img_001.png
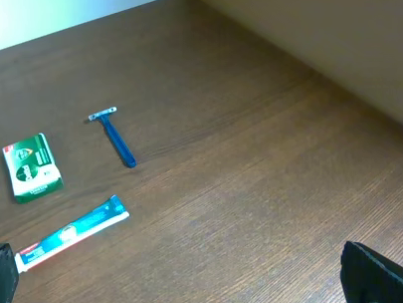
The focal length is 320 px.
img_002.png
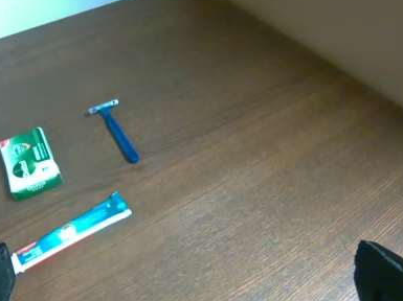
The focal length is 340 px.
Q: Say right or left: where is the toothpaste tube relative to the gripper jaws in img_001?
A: left
